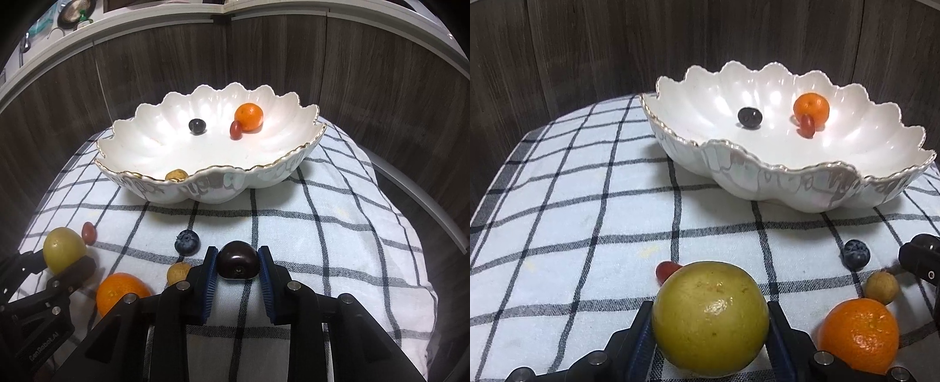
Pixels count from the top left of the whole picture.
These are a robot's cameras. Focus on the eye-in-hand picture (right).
What distance is the big yellow-green fruit seen at column 711, row 320 from the camera at?
Roughly 8.0 cm.
Would the surface at column 496, row 350 be more than 20 cm from the camera in this shot? True or false?
False.
I need the actual distance from the surface at column 810, row 202 to the big yellow-green fruit seen at column 711, row 320, not the on-screen one.
Roughly 11.1 cm.
Ranking the surface at column 526, row 56 and the surface at column 810, row 202 by distance from the camera, which comes out farther?
The surface at column 526, row 56.
Does the surface at column 694, row 251 lie beyond 10 cm of the camera? True or false?
True.
Please tell me the depth of the surface at column 487, row 159 as seen from the camera.
Roughly 35.2 cm.
